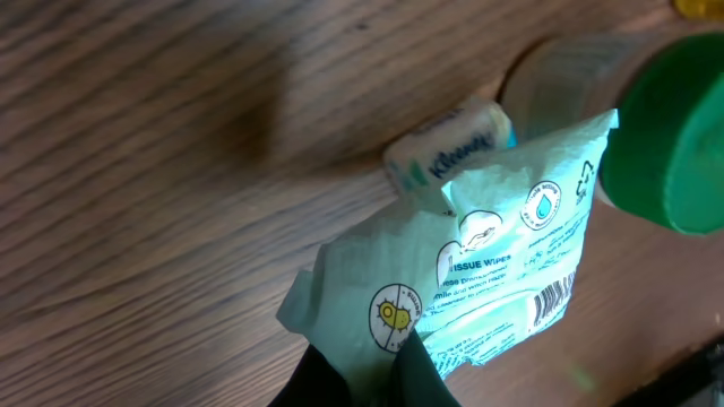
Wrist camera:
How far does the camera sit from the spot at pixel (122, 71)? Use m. 0.125 m
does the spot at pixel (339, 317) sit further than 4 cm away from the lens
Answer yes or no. yes
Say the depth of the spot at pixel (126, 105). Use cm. 12.9 cm
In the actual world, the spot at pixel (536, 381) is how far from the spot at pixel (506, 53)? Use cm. 26.1 cm
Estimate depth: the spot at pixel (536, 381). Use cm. 29.8 cm
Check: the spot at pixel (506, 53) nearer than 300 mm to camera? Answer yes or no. yes
